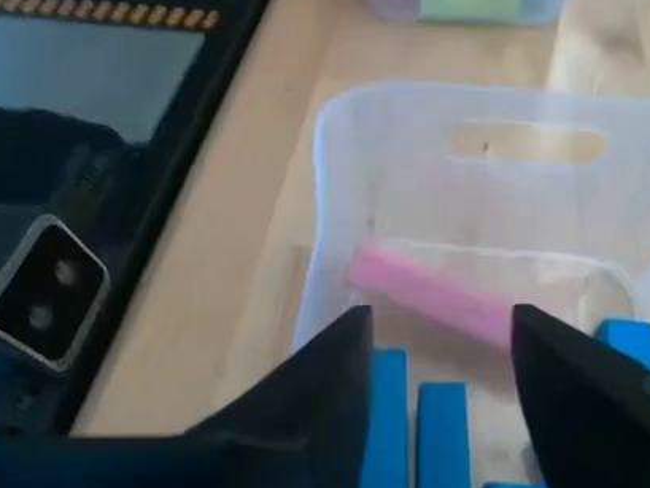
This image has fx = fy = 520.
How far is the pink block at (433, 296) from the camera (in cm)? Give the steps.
Actual size: about 1.9 cm
Edges: (425, 315), (443, 274)
Size in pixels = sqrt((443 - 425)^2 + (315 - 274)^2) = 45 px
Distance from the camera = focal length * actual size / size in pixels = 520 * 1.9 / 45 = 22.0 cm
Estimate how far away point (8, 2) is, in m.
0.341
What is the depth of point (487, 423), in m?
0.189
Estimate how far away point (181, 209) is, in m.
0.245
